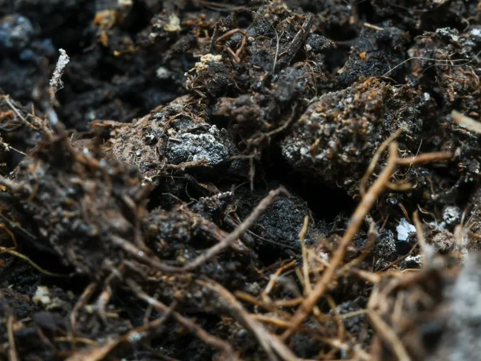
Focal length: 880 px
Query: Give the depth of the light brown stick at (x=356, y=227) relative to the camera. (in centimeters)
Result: Somewhere near 8.9 centimeters.
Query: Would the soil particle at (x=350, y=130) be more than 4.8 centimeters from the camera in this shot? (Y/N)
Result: Y
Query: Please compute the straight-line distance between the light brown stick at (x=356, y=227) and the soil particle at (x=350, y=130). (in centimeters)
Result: About 1.2 centimeters, straight-line.
